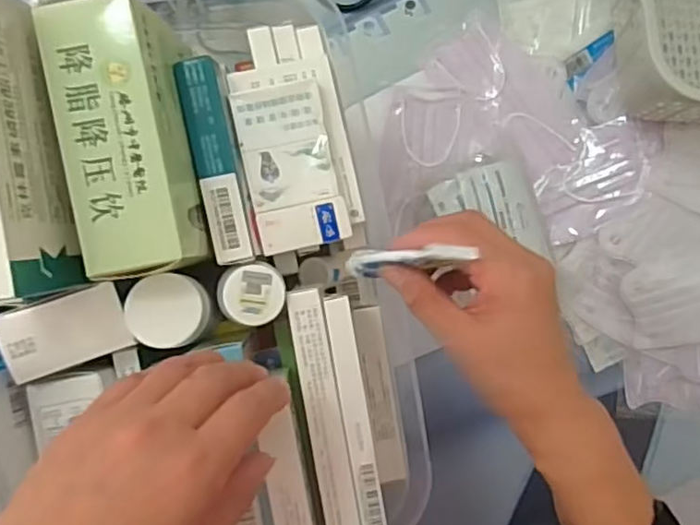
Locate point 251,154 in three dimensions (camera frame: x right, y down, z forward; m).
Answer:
(-0.059, -0.067, 0.407)

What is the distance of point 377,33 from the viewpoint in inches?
25.42

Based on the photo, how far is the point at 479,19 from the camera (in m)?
0.645

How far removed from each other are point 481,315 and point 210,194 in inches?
6.86

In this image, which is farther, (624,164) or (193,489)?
(624,164)

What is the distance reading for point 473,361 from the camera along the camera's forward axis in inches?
13.17

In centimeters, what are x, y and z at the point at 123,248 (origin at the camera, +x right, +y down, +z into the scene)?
(-11.5, -0.8, 34.7)

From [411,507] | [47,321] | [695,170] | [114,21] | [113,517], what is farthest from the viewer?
[695,170]

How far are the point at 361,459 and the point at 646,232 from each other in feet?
1.293

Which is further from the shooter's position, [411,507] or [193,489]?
[411,507]

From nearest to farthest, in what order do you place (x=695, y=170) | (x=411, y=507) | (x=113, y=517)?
(x=113, y=517) → (x=411, y=507) → (x=695, y=170)

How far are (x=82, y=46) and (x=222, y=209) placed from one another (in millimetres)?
110

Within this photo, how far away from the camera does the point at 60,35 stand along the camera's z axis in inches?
13.50

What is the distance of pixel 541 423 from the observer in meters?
0.321

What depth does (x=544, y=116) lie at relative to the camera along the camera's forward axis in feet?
2.097

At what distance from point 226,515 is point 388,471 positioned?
0.180 m

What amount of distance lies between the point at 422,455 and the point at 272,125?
9.44 inches

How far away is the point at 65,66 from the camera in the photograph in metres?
0.343

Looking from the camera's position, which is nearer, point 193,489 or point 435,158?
point 193,489

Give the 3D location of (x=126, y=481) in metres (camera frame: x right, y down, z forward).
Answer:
(-0.080, 0.080, 0.248)

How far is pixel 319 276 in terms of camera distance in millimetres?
476

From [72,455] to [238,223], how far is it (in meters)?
0.167

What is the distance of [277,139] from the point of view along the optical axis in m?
0.407
